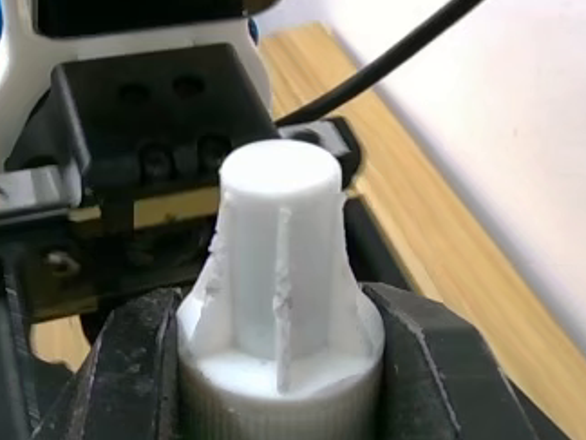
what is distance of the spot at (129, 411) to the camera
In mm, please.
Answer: 67
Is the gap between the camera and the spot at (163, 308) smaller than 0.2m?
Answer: Yes
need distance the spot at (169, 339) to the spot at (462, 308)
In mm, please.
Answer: 319
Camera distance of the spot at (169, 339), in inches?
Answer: 3
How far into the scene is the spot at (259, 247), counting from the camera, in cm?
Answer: 8
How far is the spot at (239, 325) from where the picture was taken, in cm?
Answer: 8
